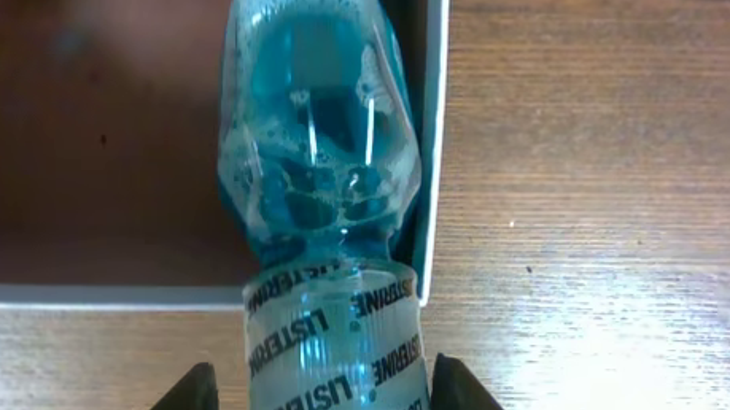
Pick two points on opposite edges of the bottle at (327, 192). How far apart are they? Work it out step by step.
Actual span: about 3.5 cm
Endpoints: (222, 197), (418, 188)
Span in the image = sqrt((418 - 222)^2 + (197 - 188)^2) = 196 px
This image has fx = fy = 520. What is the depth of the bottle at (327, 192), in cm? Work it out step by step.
Depth = focal length * actual span / span in the image = 520 * 3.5 / 196 = 9.3 cm
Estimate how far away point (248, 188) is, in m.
0.089
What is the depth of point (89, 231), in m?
0.207
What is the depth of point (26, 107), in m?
0.200
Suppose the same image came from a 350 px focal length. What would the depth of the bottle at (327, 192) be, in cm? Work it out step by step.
Depth = focal length * actual span / span in the image = 350 * 3.5 / 196 = 6.2 cm
